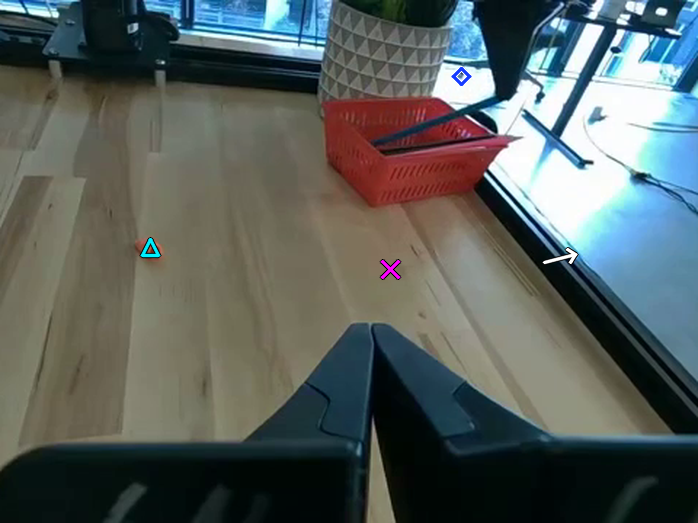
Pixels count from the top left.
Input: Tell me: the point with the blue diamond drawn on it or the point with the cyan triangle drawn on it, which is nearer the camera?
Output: point with the cyan triangle drawn on it
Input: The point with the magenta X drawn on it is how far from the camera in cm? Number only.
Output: 36.4
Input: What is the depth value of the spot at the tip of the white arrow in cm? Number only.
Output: 40.1
